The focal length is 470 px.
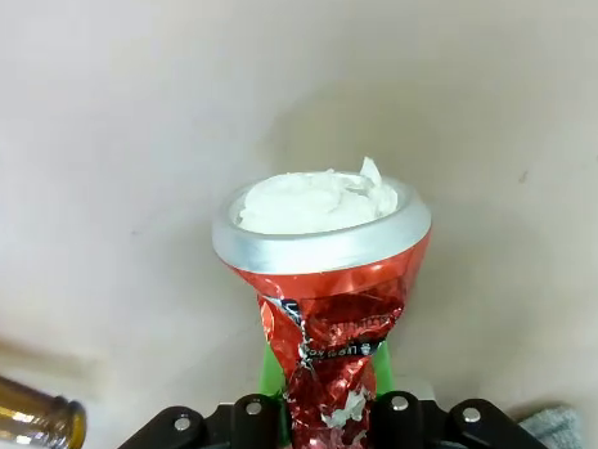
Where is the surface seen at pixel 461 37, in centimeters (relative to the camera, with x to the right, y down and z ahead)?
(5.1, -5.9, 13.3)

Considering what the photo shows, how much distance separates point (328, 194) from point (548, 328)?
14.4 cm

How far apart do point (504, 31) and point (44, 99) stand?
0.511 feet

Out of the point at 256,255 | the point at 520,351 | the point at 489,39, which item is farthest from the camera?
the point at 520,351

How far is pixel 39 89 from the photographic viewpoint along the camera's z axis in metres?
0.139

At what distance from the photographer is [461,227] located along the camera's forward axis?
0.163 m

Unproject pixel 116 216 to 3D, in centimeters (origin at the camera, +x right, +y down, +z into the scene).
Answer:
(-6.7, -0.3, 16.1)

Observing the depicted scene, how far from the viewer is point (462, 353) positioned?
191mm

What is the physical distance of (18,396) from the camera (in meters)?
0.174

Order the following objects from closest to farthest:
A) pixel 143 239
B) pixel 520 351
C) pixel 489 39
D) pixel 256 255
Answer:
pixel 256 255 < pixel 489 39 < pixel 143 239 < pixel 520 351

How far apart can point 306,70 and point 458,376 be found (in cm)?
14.9

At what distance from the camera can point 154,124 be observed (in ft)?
0.479

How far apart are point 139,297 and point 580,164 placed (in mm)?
179

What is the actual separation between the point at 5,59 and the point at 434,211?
0.162m

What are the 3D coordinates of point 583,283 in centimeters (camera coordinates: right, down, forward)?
(12.4, 2.5, 17.6)

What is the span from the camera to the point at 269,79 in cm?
14.0

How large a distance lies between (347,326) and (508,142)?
93mm

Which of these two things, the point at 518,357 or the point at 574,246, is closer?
the point at 574,246

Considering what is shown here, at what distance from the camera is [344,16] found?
13.1cm

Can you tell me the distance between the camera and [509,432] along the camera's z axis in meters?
0.085

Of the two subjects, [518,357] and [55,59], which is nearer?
[55,59]

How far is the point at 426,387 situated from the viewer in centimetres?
19.9
